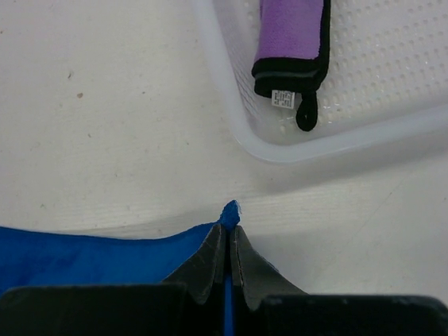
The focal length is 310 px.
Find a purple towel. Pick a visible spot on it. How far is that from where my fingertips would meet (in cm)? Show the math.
Where the fingertips would meet: pixel (228, 233), depth ≈ 14.9 cm
Purple towel: pixel (292, 55), depth ≈ 25.8 cm
Ahead = object depth - fingertip depth = 25.8 - 14.9 = 10.9 cm
Right of the fingertips ≈ 5.2 cm
Down from the fingertips ≈ -13.4 cm
Straight-line distance = √(ahead² + right² + down²) = √(10.9² + 5.2² + (-13.4)²) = 18.0 cm
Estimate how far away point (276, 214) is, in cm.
30.3
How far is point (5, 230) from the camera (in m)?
0.327
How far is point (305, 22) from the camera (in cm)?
26.1
